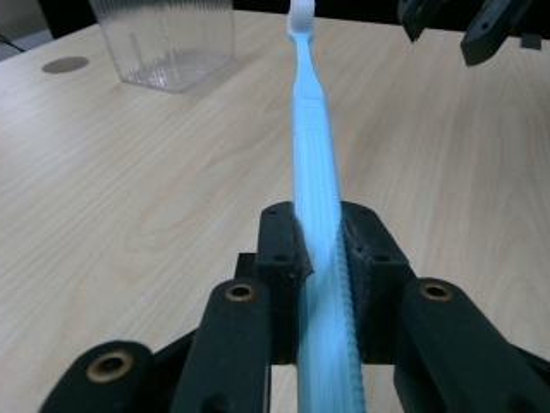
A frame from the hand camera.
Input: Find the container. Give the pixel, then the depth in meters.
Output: (x=165, y=40), 0.315 metres
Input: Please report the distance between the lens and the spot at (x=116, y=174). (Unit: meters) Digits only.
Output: 0.260
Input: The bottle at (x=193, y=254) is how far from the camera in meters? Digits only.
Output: no bottle in view
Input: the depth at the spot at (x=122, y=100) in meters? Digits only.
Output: 0.346
